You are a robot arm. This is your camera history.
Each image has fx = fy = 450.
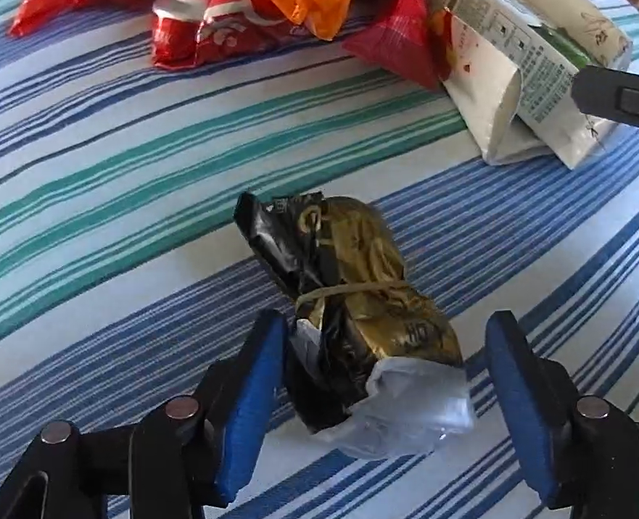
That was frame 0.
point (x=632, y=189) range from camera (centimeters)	19.5
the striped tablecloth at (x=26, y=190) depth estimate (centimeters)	14.9
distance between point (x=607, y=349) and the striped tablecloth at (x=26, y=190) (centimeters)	23.9
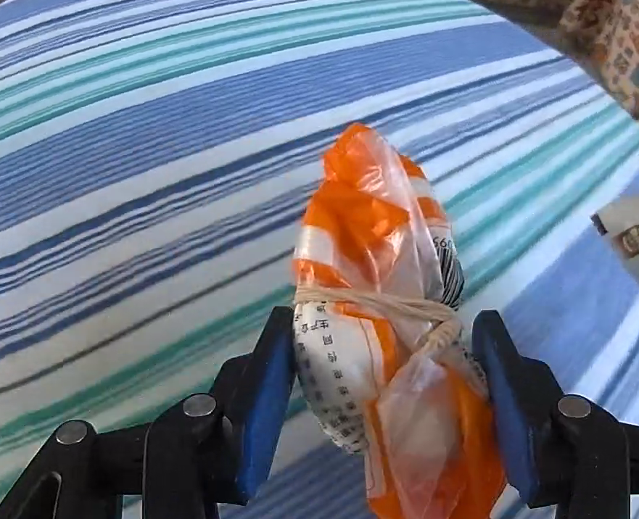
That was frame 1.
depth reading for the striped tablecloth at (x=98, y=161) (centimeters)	20.5
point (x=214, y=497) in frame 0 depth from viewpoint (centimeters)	6.9
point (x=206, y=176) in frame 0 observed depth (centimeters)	16.2
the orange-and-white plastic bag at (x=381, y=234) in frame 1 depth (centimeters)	11.4
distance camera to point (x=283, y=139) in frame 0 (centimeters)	17.4
